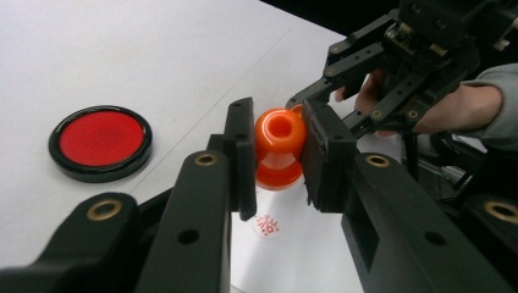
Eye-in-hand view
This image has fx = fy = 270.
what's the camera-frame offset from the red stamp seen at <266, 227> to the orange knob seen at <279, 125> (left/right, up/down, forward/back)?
Right: 2 mm / up: 68 mm / back: 94 mm
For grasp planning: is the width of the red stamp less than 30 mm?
Yes
